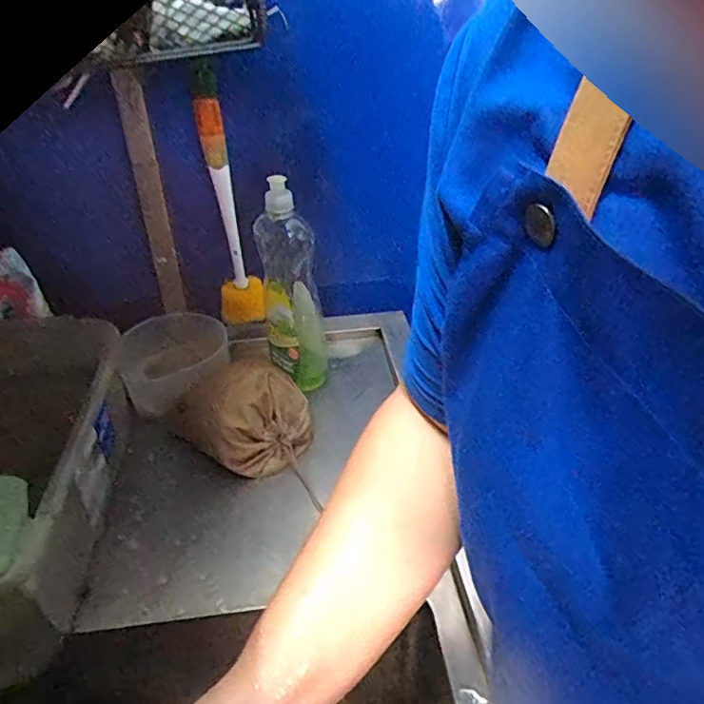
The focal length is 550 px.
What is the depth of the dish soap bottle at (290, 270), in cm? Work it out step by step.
Edge pixels: (275, 174), (305, 392)
Real span ≈ 27.3 cm
Apparent span = √((305 - 275)² + (392 - 174)²) = 220 px
Distance from the camera = focal length × real span / apparent span = 550 × 27.3 / 220 = 68.2 cm
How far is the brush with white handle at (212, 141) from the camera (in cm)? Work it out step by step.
Edge pixels: (204, 57), (242, 325)
Real span ≈ 34.6 cm
Apparent span = √((242 - 204)² + (325 - 57)²) = 271 px
Distance from the camera = focal length × real span / apparent span = 550 × 34.6 / 271 = 70.2 cm
